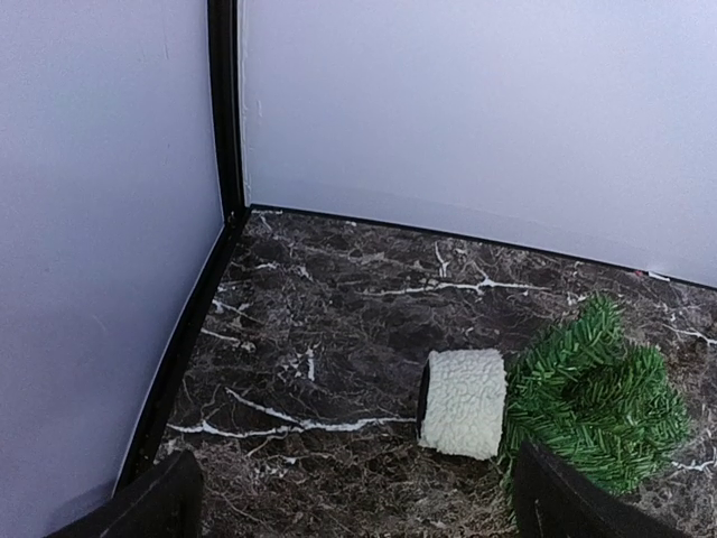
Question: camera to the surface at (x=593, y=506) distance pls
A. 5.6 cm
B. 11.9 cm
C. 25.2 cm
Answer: A. 5.6 cm

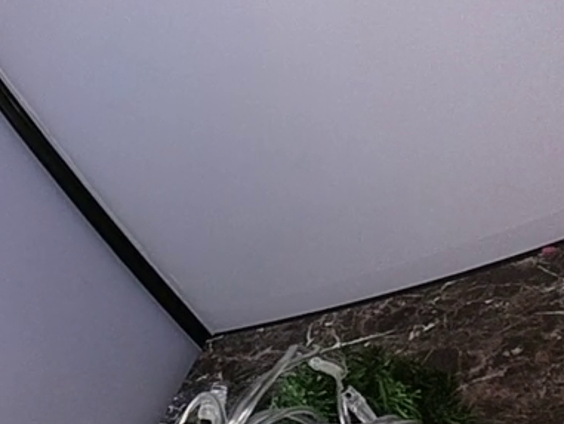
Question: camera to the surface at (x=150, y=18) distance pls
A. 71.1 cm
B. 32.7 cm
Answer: A. 71.1 cm

